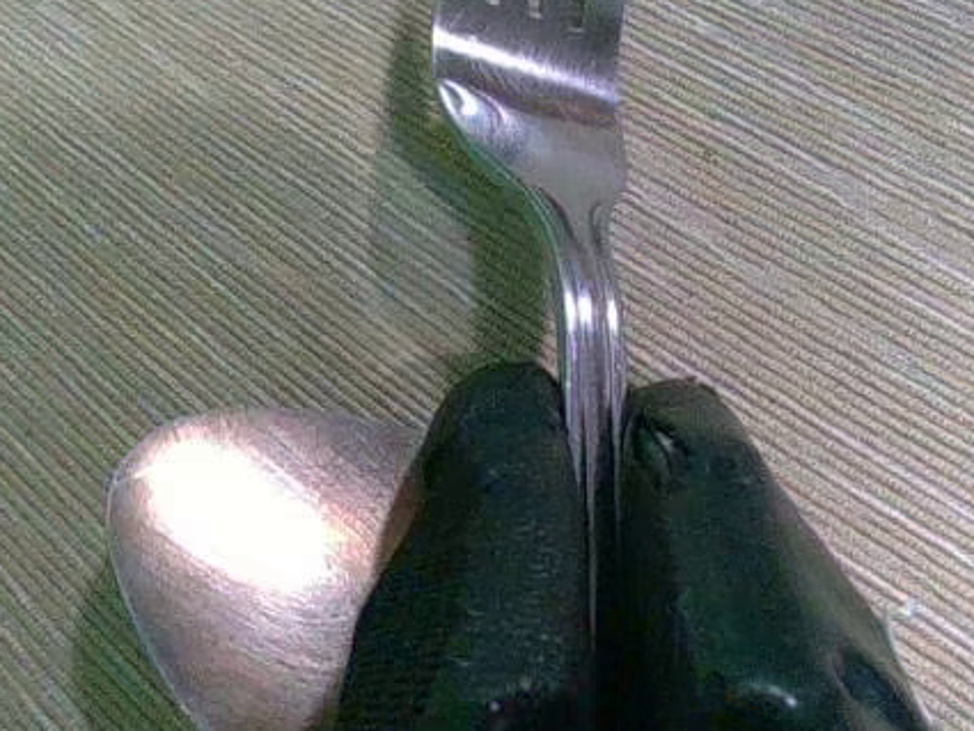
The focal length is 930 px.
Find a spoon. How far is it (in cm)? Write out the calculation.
Position in the image: (241, 576)
Endpoints: (179, 701), (292, 411)
Size in pixels = √((292 - 179)² + (701 - 411)²) = 311 px
Physical size ≈ 3.3 cm
Depth = focal length · physical size / size in pixels = 930 · 3.3 / 311 = 9.9 cm
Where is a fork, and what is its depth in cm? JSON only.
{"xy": [551, 60], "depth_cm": 12.0}
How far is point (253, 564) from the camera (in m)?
0.094
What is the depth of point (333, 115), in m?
0.132
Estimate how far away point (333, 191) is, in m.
0.128
